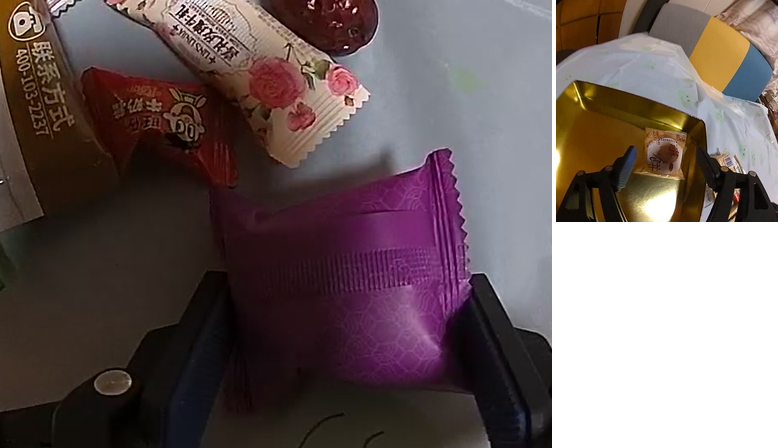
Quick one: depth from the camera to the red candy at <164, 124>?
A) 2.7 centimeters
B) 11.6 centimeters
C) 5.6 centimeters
B)

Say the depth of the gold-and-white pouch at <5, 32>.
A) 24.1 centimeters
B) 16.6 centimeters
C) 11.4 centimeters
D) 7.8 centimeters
C)

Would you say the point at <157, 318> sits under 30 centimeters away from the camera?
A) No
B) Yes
B)

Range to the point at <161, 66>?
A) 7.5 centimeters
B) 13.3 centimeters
B)

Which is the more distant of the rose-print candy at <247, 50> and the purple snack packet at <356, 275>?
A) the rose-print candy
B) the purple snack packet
A)

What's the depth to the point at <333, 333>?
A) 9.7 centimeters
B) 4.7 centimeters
A)

